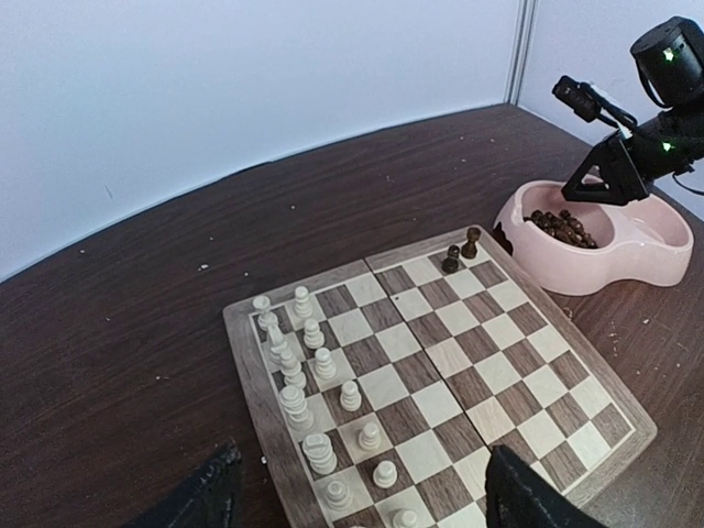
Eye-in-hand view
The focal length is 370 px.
Question: nearer the camera? point [190, 134] or point [56, 305]
Tell me briefly.
Answer: It's point [56, 305].

Question: nearer the camera? point [128, 295] or point [484, 381]
Tell me briefly.
Answer: It's point [484, 381].

Question: nearer the camera? point [147, 72] or point [116, 498]
Tell me briefly.
Answer: It's point [116, 498].

Question: Work out how far point [318, 284] is from the camera's viewpoint. Tell me briefly.
Answer: About 341 millimeters.

Question: Between point [116, 498] and point [56, 305], what's the distance? Tell me briefly.
Answer: That's roughly 268 millimeters.

